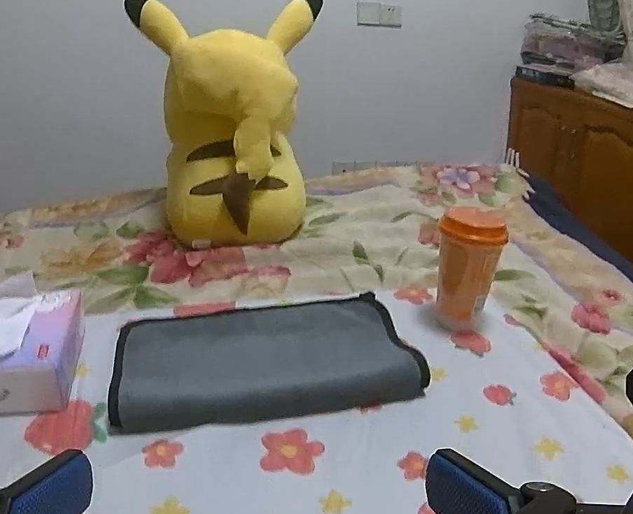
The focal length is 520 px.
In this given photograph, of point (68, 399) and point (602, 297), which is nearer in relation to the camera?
point (68, 399)

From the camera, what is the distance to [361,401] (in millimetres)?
464

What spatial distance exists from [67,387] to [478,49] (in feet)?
6.301

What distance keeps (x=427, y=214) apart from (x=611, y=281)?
1.253 ft

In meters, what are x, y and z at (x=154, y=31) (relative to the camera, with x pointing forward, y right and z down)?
(0.829, -0.272, -0.409)

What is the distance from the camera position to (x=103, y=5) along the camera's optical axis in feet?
4.842

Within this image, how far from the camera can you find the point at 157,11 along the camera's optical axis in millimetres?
825

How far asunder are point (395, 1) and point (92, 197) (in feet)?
4.255

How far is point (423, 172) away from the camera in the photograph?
1203 mm

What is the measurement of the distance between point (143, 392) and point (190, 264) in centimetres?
35.3

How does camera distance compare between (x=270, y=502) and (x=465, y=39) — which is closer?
(x=270, y=502)

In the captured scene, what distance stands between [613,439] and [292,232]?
0.595m

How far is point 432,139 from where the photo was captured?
198.3 cm

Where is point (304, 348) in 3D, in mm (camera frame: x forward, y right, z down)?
(524, -12, 92)

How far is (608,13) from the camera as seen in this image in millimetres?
1743

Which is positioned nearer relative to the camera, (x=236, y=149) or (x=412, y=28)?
(x=236, y=149)

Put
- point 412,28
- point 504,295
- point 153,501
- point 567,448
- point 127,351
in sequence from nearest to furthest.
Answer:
1. point 153,501
2. point 567,448
3. point 127,351
4. point 504,295
5. point 412,28

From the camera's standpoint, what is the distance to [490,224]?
1.822 ft

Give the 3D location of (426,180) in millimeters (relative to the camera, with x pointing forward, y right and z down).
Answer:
(1168, 252, -178)

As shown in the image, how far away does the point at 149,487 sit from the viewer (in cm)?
35.6

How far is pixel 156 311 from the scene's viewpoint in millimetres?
610

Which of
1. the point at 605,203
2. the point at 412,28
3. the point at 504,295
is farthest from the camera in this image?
the point at 412,28

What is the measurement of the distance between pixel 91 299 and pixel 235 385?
1.089 feet
